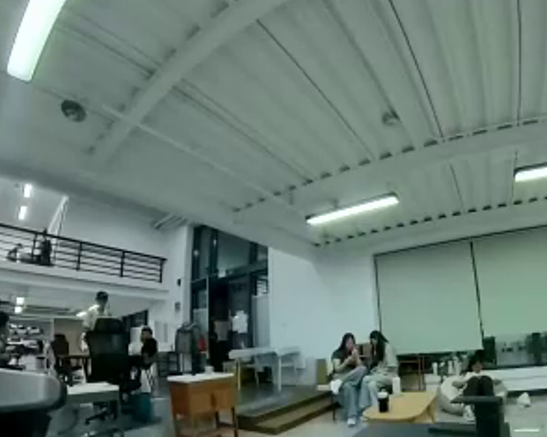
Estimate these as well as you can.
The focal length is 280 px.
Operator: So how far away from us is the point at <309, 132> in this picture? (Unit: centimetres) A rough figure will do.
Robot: 267cm
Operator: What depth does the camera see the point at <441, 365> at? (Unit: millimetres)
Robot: 3213mm
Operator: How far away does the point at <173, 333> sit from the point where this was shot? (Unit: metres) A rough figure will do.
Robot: 8.20m
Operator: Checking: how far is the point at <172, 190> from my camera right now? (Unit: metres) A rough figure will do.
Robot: 3.54m
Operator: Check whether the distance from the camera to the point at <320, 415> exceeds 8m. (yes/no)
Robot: No
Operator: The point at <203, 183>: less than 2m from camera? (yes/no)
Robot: No
